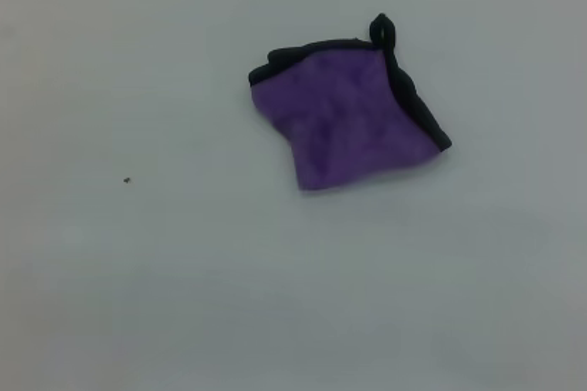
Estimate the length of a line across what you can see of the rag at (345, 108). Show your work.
True span: about 9.8 cm
Edge pixels: (285, 138), (408, 77)
Span in the image = sqrt((408 - 285)^2 + (138 - 77)^2) = 137 px
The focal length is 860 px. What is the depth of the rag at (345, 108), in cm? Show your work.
Distance from the camera = focal length * true span / span in the image = 860 * 9.8 / 137 = 61.5 cm
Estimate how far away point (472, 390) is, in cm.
49.1
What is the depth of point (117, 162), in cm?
60.0
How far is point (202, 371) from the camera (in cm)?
51.0
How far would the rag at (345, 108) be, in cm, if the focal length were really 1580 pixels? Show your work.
Distance from the camera = focal length * true span / span in the image = 1580 * 9.8 / 137 = 113.0 cm
